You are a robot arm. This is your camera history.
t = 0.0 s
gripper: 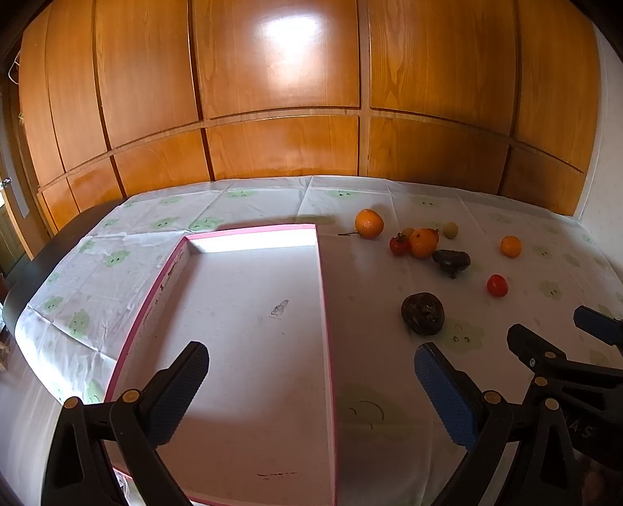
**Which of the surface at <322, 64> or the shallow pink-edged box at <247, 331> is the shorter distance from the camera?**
the shallow pink-edged box at <247, 331>

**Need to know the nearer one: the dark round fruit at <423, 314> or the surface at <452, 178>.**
the dark round fruit at <423, 314>

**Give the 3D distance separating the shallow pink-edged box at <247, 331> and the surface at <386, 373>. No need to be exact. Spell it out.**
thirteen centimetres

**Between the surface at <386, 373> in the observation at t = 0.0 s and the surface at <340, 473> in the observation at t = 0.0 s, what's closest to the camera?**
the surface at <340, 473> in the observation at t = 0.0 s

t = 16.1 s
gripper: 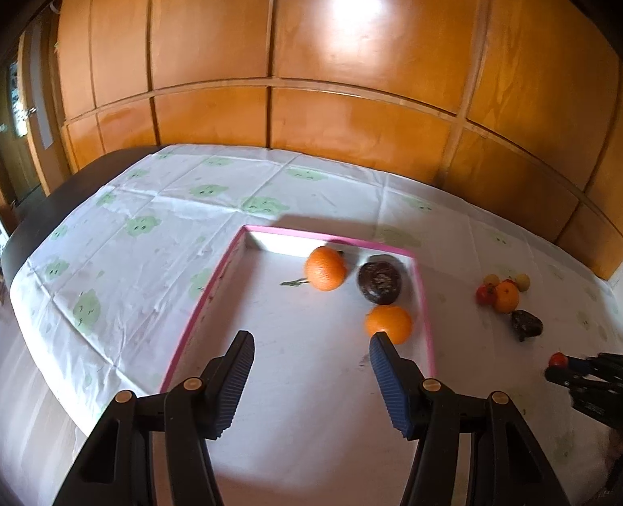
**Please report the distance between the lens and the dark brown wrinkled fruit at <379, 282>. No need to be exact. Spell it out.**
twenty-two centimetres

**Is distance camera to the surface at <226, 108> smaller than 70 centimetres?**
yep

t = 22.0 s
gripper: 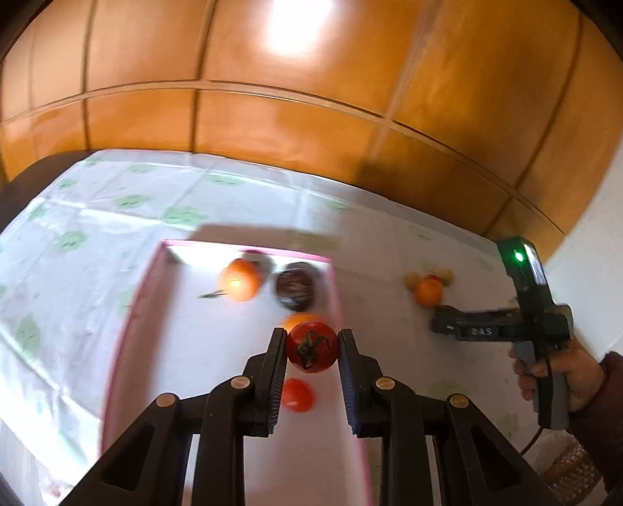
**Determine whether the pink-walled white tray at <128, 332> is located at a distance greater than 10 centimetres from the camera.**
yep

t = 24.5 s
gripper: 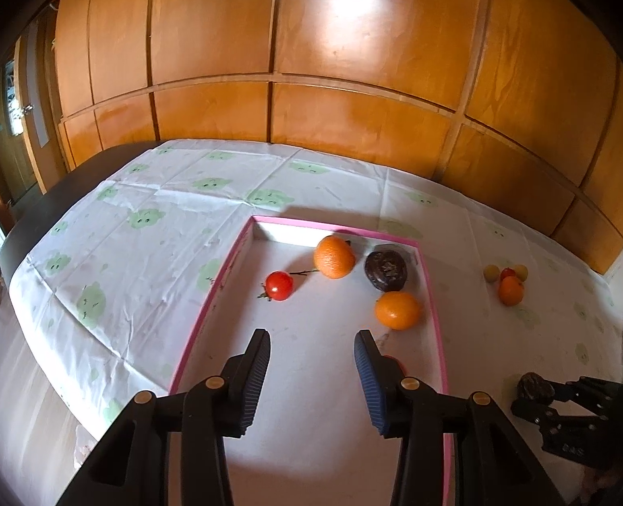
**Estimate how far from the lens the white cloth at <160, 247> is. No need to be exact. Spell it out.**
twenty-six centimetres

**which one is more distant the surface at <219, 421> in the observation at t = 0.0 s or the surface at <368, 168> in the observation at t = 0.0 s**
the surface at <368, 168> in the observation at t = 0.0 s

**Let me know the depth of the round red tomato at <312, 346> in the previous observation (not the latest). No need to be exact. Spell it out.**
ten centimetres

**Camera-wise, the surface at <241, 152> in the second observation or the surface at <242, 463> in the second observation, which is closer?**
the surface at <242, 463> in the second observation

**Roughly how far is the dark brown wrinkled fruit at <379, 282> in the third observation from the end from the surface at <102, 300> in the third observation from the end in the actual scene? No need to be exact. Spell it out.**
thirty centimetres

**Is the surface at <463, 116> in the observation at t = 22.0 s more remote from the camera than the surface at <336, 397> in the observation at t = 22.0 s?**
yep

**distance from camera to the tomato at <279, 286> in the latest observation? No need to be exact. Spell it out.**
twenty centimetres

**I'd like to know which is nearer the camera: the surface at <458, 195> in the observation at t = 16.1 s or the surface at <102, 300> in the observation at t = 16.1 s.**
the surface at <102, 300> in the observation at t = 16.1 s

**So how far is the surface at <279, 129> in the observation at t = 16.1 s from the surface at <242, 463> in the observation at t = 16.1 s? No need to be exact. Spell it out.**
fifty-five centimetres

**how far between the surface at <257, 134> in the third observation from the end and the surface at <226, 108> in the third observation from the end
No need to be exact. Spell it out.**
ten centimetres

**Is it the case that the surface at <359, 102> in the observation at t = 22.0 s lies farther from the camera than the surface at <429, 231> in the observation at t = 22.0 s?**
nope

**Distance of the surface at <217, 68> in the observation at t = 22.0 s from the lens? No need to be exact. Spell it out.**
thirty-five centimetres

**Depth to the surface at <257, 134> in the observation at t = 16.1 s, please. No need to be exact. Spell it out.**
fifty-one centimetres

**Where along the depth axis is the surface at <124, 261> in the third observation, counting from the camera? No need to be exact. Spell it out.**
twenty-three centimetres

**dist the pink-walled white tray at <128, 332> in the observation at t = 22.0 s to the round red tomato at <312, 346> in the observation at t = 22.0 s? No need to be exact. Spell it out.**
sixteen centimetres

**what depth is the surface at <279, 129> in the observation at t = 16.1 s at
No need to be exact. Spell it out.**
forty-nine centimetres

